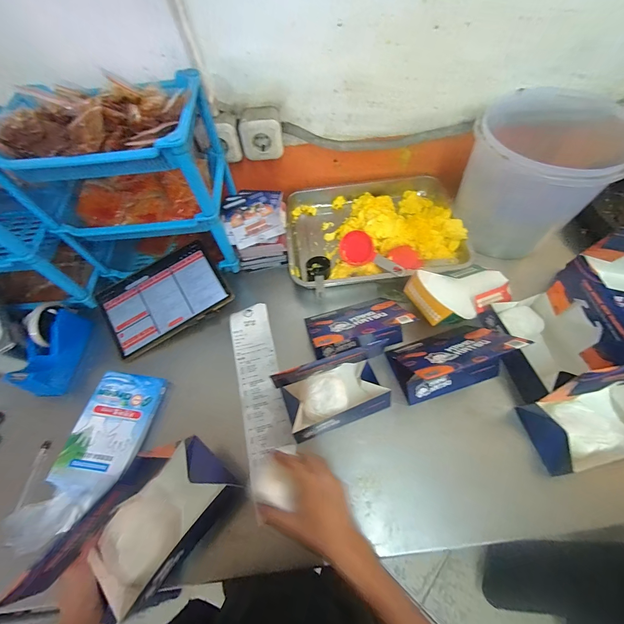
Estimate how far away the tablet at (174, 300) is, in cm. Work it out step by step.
Edge pixels: (110, 332), (218, 270)
Real size ≈ 26.4 cm
Apparent size = √((218 − 110)² + (332 − 270)²) = 125 px
Focal length ≈ 300 px
Distance from the camera = focal length × real size ÷ apparent size = 300 × 26.4 ÷ 125 = 63.4 cm
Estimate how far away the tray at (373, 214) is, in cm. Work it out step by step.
Edge pixels: (287, 252), (467, 230)
Real size ≈ 42.5 cm
Apparent size = √((467 − 287)² + (252 − 230)²) = 181 px
Distance from the camera = focal length × real size ÷ apparent size = 300 × 42.5 ÷ 181 = 70.4 cm
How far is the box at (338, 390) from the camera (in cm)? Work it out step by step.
Edge pixels: (292, 428), (390, 390)
Real size ≈ 16.9 cm
Apparent size = √((390 − 292)² + (428 − 390)²) = 105 px
Distance from the camera = focal length × real size ÷ apparent size = 300 × 16.9 ÷ 105 = 48.3 cm
